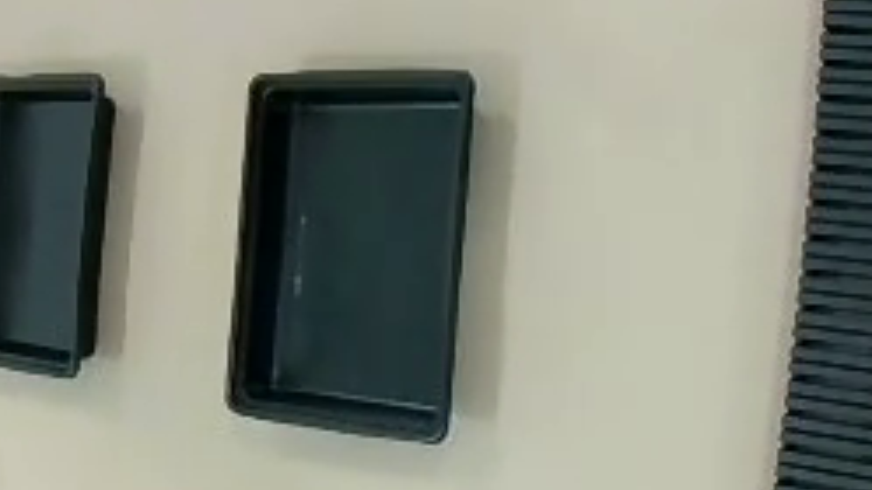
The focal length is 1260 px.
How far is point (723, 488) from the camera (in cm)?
58.8
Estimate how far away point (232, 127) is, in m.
0.725
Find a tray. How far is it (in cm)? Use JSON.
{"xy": [355, 159], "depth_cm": 68.3}
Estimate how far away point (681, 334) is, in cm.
59.5
